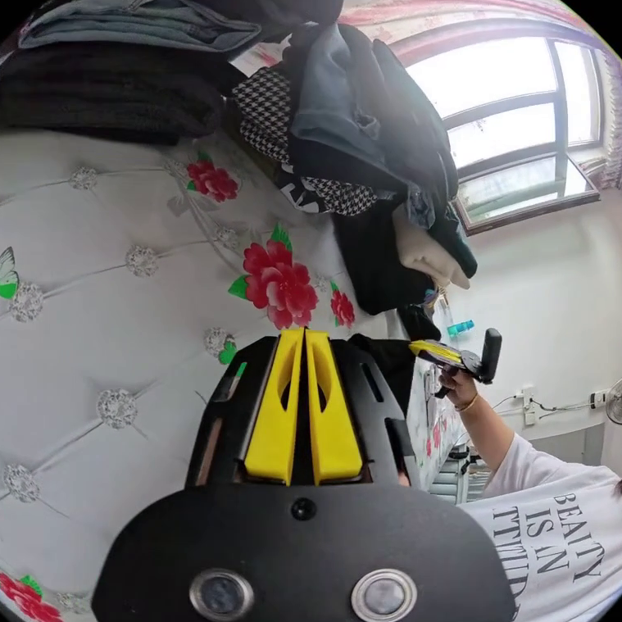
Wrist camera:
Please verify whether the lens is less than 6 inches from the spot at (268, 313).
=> no
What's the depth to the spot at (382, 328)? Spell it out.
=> twenty-three inches
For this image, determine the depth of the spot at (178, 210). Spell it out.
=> nine inches
